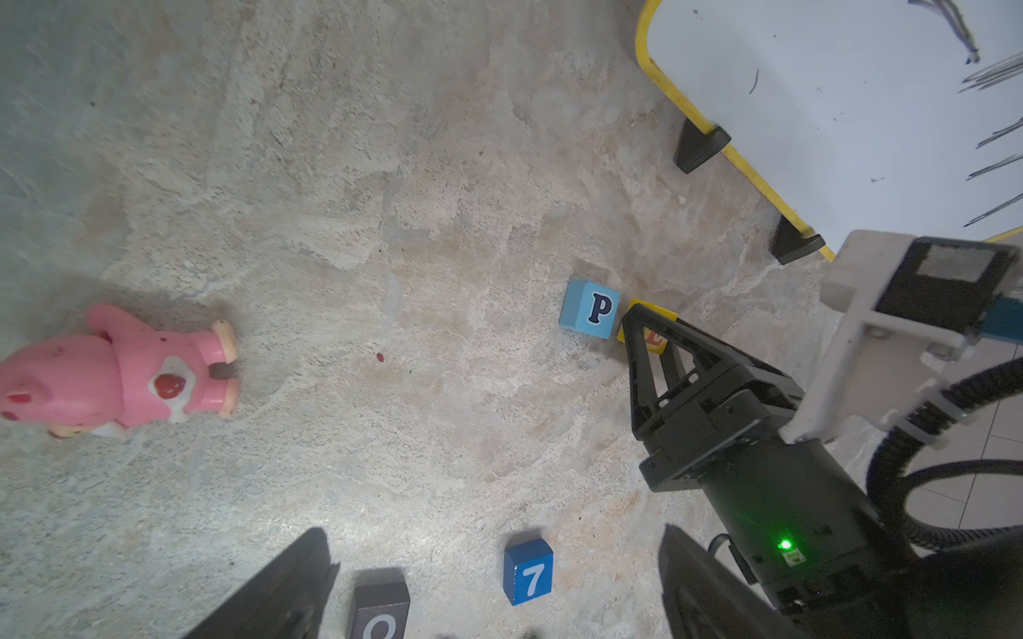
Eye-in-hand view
Edge to edge, the light-blue block seen at 587,309 spans 3 centimeters.
Along the camera's viewing axis, the light-blue block seen at 587,309 is 21 centimeters out.
